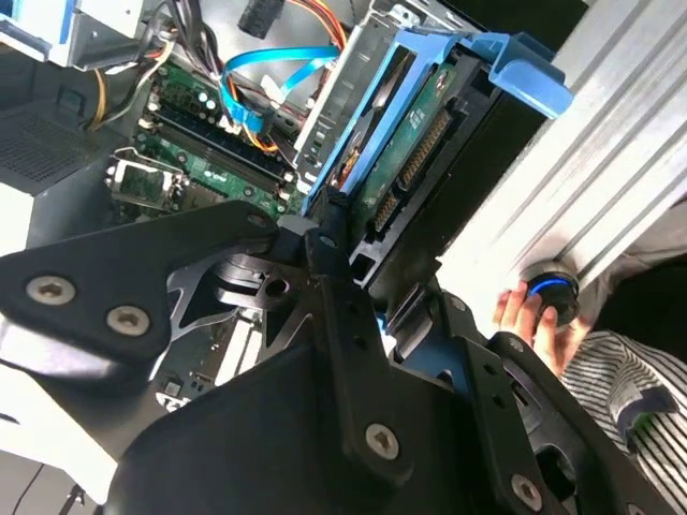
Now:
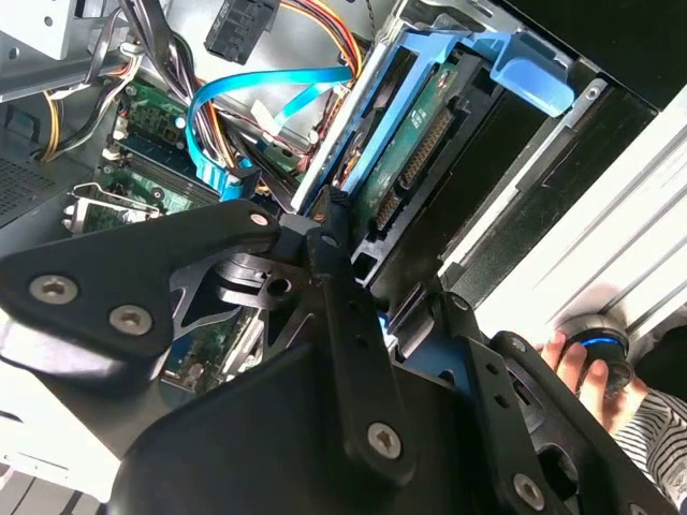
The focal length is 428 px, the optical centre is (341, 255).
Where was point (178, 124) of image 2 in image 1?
[201, 98]
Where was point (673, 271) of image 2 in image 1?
[613, 222]
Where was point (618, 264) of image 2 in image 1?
[568, 216]
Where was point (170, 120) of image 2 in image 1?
[193, 95]
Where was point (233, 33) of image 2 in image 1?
[257, 18]
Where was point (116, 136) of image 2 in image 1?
[151, 108]
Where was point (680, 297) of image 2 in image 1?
[620, 245]
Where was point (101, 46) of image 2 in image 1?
[148, 32]
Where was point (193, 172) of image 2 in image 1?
[214, 136]
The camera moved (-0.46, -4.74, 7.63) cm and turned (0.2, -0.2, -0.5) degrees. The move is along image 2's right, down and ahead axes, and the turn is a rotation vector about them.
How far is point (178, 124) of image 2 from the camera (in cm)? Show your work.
Match in image 1: (201, 98)
Lens distortion: small
With the camera's turn undone = (201, 98) rotated by (-0.2, 0.2, 0.5) degrees = (204, 99)
Disparity in x = 204 - 178 = 26 px
Pixels from centre = 204 - 341 = -137 px
Depth = (focal length * move right - pixels from centre * move ahead) / disparity = (428 * (-0.46) - (-137) * 7.63) / 26 = (-196.88 - (-1045.31)) / 26 = 848.43 / 26 = 32.6 cm
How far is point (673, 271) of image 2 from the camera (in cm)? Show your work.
Match in image 1: (613, 222)
Lens distortion: small
With the camera's turn undone = (613, 222) rotated by (-0.2, 0.2, 0.5) degrees = (615, 226)
Disparity in x = 615 - 673 = -58 px
Pixels from centre = 615 - 341 = 274 px
Depth = (focal length * move right - pixels from centre * move ahead) / disparity = (428 * (-0.46) - 274 * 7.63) / (-58) = (-196.88 - 2090.62) / (-58) = -2287.5 / (-58) = 39.4 cm
